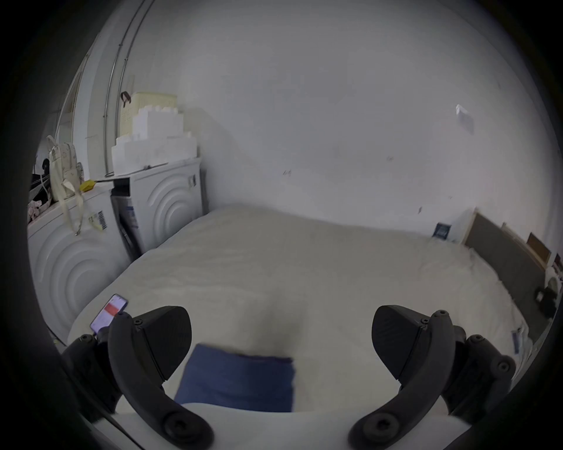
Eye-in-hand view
Looking at point <241, 159> and point <329, 352>, the one further back is point <241, 159>.
From the lens, point <157, 155> is about 68 cm away.
The distance between the lens and point <386, 189> is 93 cm.
Point <241, 159> and point <239, 140> sit about 14 cm from each other.
The distance between the lens and point <239, 140> is 101 cm.
Point <359, 181> is at a depth of 95 cm.
